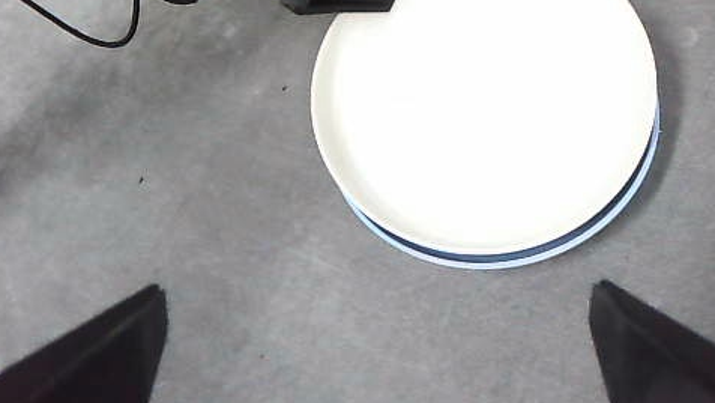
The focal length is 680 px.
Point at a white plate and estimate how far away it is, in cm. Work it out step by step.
Pixel: (484, 113)
Endpoints: (311, 96), (655, 96)
Apparent span = 655 - 311 = 344 px
Actual span ≈ 20.8 cm
Depth = focal length * actual span / apparent span = 680 * 20.8 / 344 = 41.1 cm
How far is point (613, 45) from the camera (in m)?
0.406
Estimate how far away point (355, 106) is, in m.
0.441
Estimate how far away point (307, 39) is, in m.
0.507
